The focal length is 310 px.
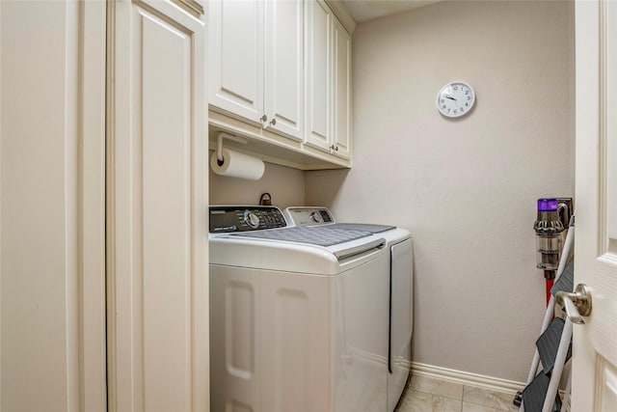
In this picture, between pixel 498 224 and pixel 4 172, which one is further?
pixel 498 224

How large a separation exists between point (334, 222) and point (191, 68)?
1640 millimetres

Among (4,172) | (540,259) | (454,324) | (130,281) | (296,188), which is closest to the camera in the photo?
(4,172)

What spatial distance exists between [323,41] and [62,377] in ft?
6.23

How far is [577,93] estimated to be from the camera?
2.14 feet

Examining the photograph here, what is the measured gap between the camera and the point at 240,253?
1.10 meters

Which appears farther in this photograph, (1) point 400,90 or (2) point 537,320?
(1) point 400,90

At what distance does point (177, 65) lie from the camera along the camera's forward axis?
30.5 inches

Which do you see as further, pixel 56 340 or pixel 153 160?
pixel 153 160

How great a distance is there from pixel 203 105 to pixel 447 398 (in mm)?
2032

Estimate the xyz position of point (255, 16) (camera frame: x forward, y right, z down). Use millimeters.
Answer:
(1294, -219, -786)

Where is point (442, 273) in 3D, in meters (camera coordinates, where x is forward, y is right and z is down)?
(2.03, 0.88, 0.44)

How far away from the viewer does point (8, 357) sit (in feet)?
1.59

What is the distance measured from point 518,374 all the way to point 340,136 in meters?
1.82

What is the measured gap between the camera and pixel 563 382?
1.69m

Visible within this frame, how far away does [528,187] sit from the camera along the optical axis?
182 cm

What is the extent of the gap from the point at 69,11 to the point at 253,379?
1105 millimetres

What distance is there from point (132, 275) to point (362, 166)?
5.97 ft

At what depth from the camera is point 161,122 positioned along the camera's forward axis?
732mm

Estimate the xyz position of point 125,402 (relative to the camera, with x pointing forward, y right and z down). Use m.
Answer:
(0.67, -0.39, 0.42)

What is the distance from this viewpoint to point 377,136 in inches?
87.0

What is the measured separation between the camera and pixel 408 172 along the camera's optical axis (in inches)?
83.2

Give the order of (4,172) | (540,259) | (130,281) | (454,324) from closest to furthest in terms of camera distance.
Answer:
1. (4,172)
2. (130,281)
3. (540,259)
4. (454,324)
